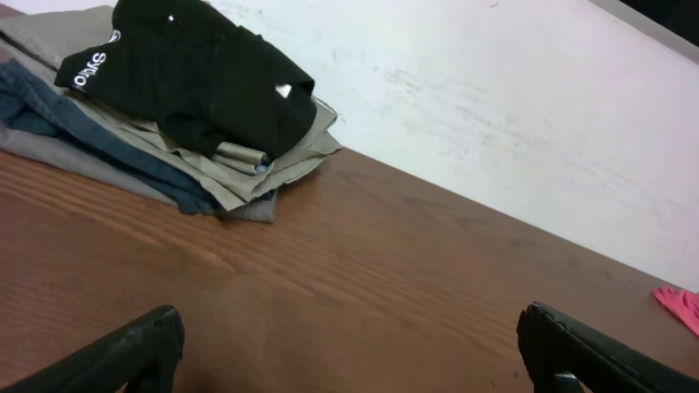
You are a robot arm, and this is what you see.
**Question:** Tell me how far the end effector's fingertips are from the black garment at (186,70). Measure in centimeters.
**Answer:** 31.7

